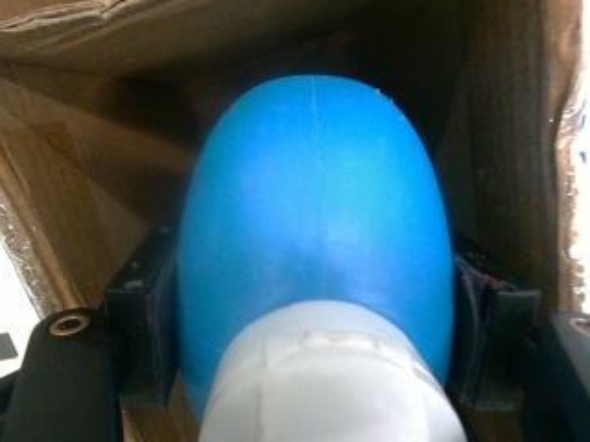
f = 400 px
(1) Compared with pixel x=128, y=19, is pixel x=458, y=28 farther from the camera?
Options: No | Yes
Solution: Yes
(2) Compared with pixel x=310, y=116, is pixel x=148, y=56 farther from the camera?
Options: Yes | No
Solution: Yes
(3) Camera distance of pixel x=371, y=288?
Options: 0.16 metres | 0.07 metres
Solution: 0.07 metres
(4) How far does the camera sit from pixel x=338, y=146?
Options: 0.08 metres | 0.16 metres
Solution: 0.08 metres
